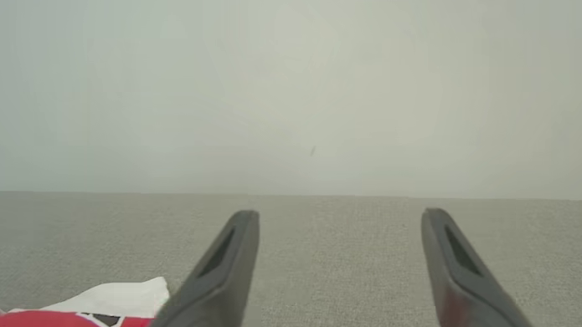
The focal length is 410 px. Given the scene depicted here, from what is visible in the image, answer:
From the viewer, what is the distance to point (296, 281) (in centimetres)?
33.0

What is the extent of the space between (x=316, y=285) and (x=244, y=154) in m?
0.360

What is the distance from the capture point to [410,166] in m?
0.601

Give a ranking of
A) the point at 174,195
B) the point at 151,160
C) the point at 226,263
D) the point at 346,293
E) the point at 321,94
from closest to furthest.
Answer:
the point at 226,263, the point at 346,293, the point at 174,195, the point at 321,94, the point at 151,160

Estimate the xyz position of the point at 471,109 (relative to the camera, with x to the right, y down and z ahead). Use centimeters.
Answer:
(25.2, -7.7, 54.7)

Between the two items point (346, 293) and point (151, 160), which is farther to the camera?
point (151, 160)

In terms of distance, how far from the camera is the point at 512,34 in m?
0.500

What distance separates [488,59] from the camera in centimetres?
51.9

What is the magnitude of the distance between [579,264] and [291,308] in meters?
0.248

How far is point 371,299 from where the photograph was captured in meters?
0.302

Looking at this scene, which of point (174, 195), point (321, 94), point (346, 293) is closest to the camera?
point (346, 293)

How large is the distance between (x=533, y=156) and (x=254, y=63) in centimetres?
42.1

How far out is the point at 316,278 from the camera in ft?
1.086

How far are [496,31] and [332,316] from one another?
424 millimetres

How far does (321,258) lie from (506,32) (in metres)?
0.385

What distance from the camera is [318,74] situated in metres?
0.580

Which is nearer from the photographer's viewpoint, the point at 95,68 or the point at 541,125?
the point at 541,125

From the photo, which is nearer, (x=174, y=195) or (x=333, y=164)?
(x=174, y=195)

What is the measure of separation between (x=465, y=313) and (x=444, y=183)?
0.562 m

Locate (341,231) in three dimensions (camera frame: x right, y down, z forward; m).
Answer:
(0.049, 0.066, 0.397)

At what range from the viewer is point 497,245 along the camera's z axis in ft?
1.158

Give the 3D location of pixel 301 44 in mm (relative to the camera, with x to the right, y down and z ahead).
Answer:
(16, -161, 569)

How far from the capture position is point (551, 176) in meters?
0.556
